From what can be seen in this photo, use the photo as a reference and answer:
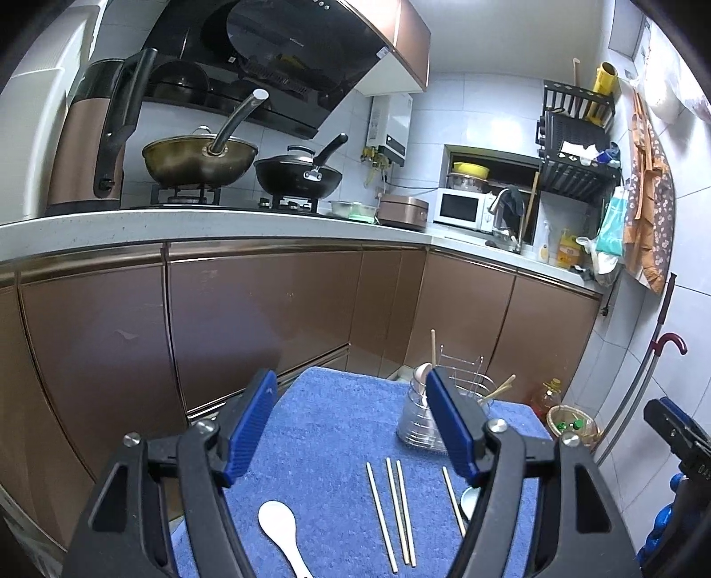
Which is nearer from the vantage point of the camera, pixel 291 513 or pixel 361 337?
pixel 291 513

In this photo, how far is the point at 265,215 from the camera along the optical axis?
47.1 centimetres

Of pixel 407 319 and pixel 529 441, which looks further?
pixel 407 319

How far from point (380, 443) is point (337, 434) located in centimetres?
7.6

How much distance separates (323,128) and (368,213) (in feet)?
1.75

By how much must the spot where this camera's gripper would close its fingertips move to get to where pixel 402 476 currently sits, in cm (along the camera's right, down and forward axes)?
(7.8, 23.7, 21.8)

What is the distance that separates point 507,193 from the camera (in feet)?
4.13

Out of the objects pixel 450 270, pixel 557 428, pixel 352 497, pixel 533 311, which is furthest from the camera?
pixel 450 270

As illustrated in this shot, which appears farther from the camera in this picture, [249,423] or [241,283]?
[241,283]

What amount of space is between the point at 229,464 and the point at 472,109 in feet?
7.03

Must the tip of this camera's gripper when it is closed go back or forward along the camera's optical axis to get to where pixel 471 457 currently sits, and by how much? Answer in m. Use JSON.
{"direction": "back", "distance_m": 0.063}

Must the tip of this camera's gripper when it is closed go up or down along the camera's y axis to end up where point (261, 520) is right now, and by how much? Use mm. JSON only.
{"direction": "down", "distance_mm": 226}

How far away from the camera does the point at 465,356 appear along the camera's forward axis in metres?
1.25

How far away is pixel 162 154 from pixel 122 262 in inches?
13.24

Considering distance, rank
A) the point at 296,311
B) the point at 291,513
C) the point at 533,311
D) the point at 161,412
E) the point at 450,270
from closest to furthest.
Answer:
the point at 291,513 < the point at 161,412 < the point at 296,311 < the point at 533,311 < the point at 450,270

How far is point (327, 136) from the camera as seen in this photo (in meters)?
1.27

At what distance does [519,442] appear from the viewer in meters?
0.07

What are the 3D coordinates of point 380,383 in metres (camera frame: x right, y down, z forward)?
(0.067, 0.194, 0.610)

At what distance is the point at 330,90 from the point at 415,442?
122.9 cm

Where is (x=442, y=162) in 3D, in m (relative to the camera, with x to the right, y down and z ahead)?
(0.629, -0.950, 1.651)

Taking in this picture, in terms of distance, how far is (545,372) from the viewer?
1017 mm

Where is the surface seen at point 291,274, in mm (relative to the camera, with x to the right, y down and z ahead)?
(-132, -55, 586)

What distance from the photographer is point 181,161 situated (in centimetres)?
46.6

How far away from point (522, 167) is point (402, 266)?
1.33 m

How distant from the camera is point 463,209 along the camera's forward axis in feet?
5.27

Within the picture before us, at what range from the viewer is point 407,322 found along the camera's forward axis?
4.287ft

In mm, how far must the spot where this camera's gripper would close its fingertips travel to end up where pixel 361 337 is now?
818
